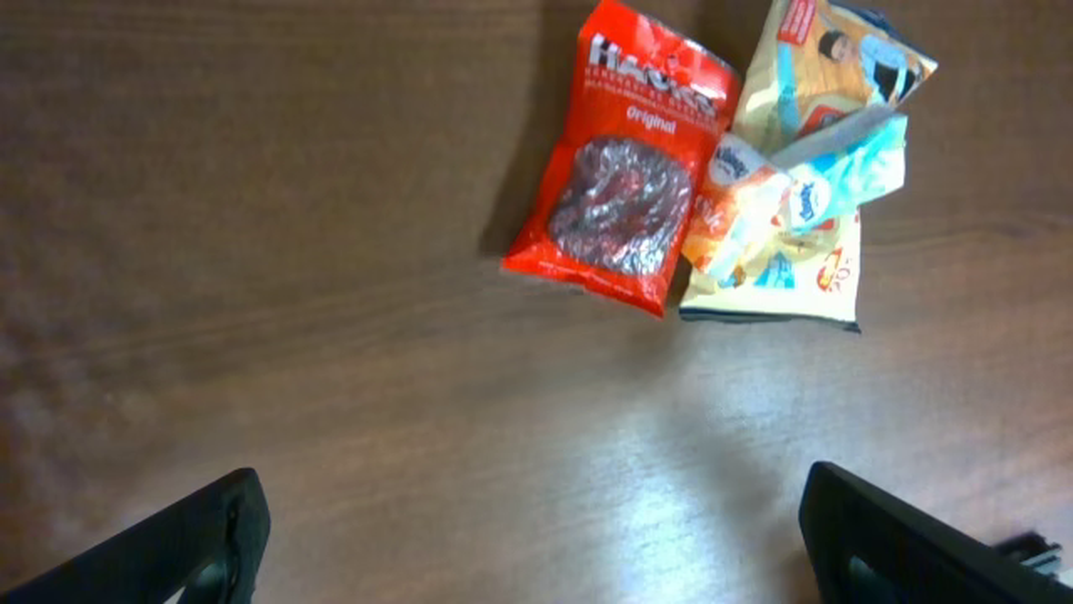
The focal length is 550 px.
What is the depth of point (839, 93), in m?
0.327
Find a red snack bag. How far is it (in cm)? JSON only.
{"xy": [654, 94], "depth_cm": 31.2}
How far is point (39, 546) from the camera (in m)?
0.288
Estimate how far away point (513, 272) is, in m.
0.343
